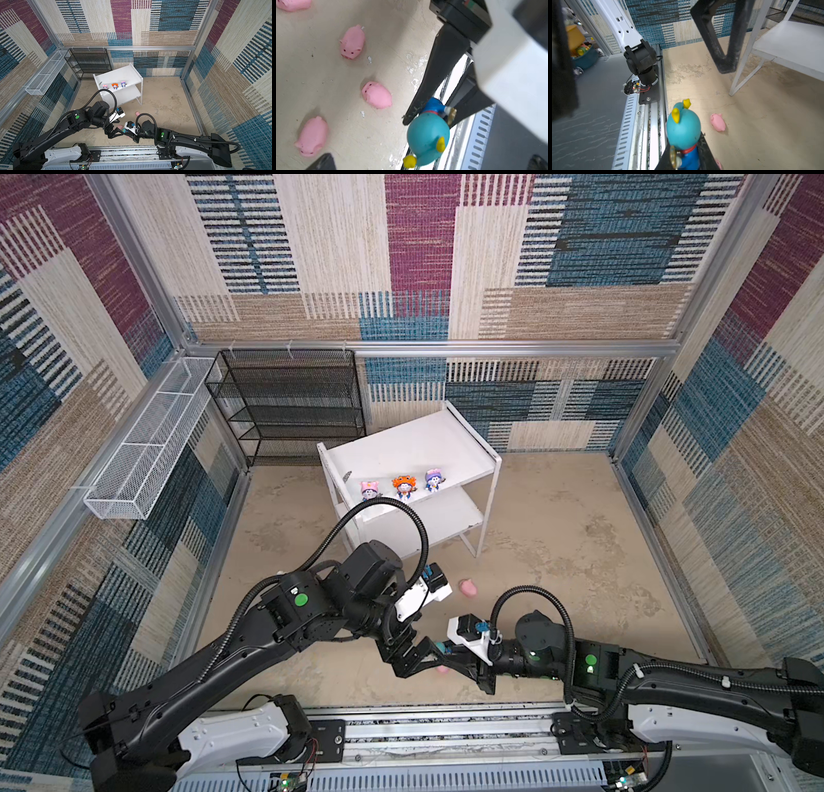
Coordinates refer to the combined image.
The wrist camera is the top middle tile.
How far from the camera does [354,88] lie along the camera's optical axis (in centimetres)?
31.8

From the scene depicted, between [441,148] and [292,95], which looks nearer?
[441,148]

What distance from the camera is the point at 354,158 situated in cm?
31.3

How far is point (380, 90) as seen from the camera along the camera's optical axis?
301 mm

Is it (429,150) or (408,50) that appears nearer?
(429,150)

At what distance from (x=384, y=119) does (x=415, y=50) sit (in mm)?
121

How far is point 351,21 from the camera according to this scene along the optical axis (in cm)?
32.3

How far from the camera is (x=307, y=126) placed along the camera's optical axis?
280mm

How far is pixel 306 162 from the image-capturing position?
298 millimetres

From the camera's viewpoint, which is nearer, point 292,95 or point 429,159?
point 429,159

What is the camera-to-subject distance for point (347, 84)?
1.036 ft

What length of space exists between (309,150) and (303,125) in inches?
1.55

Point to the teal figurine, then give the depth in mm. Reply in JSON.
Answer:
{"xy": [427, 137], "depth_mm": 125}

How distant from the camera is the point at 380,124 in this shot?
12.76 inches

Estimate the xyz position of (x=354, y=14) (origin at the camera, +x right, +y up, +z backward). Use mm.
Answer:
(-95, 113, -324)

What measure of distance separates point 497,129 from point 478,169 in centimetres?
7.7

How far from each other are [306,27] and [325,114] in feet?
0.42

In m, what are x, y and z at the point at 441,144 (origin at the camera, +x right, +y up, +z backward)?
(0.019, -0.033, -0.122)
